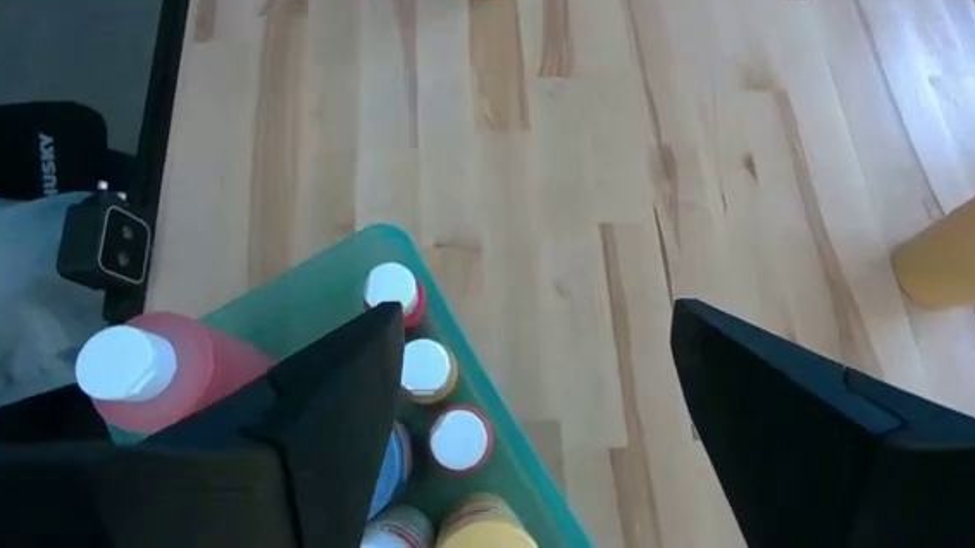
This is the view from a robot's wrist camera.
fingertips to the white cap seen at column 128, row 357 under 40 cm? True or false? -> true
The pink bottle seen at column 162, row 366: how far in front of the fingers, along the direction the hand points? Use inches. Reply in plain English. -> Counting only the direction the gripper points, the pink bottle seen at column 162, row 366 is ahead of the jaw tips by 4 in.
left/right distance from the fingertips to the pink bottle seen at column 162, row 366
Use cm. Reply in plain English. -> The arm's lateral step to align the jaws with the pink bottle seen at column 162, row 366 is 14 cm left.
